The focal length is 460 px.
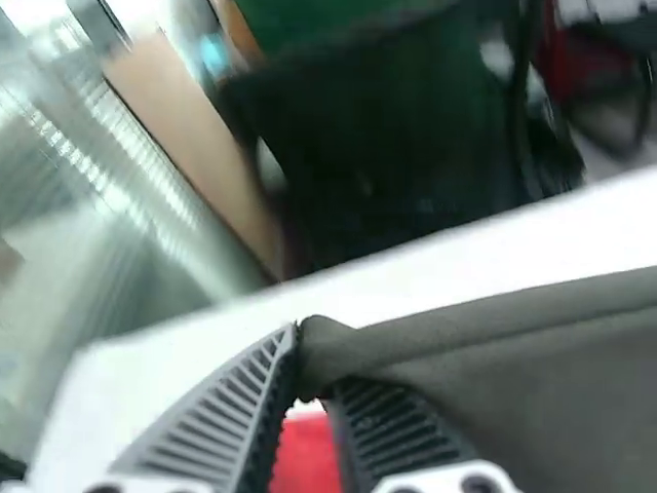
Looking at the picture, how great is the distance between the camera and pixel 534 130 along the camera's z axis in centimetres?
95.7

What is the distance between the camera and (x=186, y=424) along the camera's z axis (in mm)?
89

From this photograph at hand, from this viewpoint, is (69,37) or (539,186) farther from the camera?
(539,186)

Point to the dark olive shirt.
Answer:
[494,348]

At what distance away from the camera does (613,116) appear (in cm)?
183.8

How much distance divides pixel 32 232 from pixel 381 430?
0.73 meters

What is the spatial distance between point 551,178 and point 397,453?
0.99 meters

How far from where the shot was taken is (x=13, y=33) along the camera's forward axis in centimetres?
72.1

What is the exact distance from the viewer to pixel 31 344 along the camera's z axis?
62.7cm

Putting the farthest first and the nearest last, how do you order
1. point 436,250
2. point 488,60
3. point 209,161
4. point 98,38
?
1. point 209,161
2. point 98,38
3. point 488,60
4. point 436,250

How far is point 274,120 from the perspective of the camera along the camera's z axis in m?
0.69

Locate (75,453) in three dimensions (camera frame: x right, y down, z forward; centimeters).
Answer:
(-29.6, 23.9, 54.1)

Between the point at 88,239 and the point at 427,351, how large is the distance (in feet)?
2.58

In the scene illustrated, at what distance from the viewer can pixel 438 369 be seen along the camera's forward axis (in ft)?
0.34

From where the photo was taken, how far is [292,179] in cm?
77.9

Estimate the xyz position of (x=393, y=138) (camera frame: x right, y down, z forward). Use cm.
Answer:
(10.9, -18.6, 78.9)

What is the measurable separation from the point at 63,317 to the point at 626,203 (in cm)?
76.7
